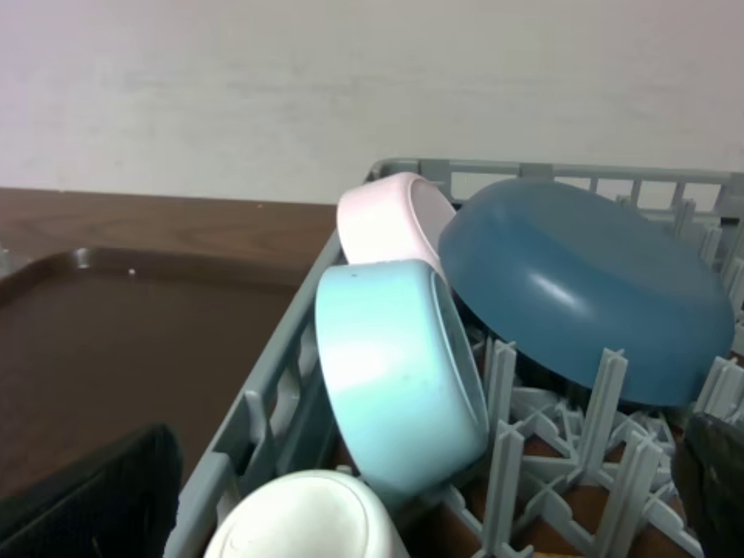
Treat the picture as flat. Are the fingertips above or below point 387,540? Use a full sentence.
The fingertips appear above point 387,540 in the picture.
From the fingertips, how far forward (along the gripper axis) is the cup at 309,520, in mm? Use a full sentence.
Counting only the direction the gripper points, the cup at 309,520 is ahead of the jaw tips by 40 mm.
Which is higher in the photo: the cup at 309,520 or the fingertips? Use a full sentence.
In the photo, the fingertips appear higher than the cup at 309,520.
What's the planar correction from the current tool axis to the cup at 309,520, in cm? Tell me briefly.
Shift 3.5 cm to the left and 6.4 cm down.
